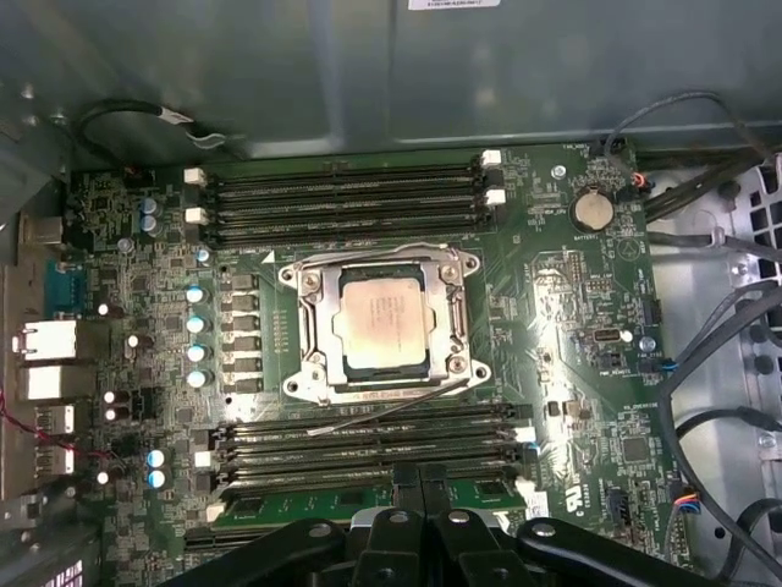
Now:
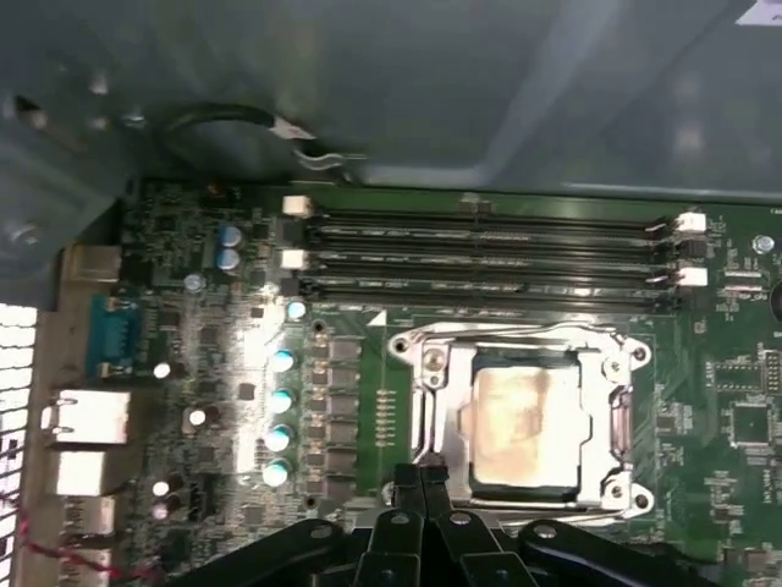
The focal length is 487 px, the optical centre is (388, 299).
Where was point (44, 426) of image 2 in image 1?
[15, 350]
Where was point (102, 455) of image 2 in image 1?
[59, 368]
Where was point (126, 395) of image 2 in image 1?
[74, 322]
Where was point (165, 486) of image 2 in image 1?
[112, 394]
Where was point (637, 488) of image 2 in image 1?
[475, 363]
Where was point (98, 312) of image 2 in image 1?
[51, 272]
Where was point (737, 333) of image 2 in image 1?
[545, 240]
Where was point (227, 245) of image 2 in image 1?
[146, 212]
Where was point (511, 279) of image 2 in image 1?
[367, 216]
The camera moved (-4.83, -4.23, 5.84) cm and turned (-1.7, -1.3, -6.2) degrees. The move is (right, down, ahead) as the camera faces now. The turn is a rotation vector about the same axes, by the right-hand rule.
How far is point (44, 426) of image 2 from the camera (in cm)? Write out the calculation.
Match in image 1: (15, 350)
Lens distortion: small
Without the rotation = (15, 350) rotated by (1.7, 1.3, 6.2) degrees = (30, 296)
Shift in y = 296 − 426 = -130 px
Pixels from centre = 296 − 299 = -3 px
Depth = (focal length × move down − pixels from centre × move ahead) ÷ shift = (487 × (-4.23) − (-3) × 5.84) ÷ (-130) = (-2060.01 − (-17.52)) ÷ (-130) = -2042.49 ÷ (-130) = 15.7 cm
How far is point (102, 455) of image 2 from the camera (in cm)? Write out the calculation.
Match in image 1: (59, 368)
Lens distortion: small
Without the rotation = (59, 368) rotated by (1.7, 1.3, 6.2) degrees = (71, 318)
Shift in y = 318 − 455 = -137 px
Pixels from centre = 318 − 299 = 19 px
Depth = (focal length × move down − pixels from centre × move ahead) ÷ shift = (487 × (-4.23) − 19 × 5.84) ÷ (-137) = (-2060.01 − 110.96) ÷ (-137) = -2170.97 ÷ (-137) = 15.8 cm
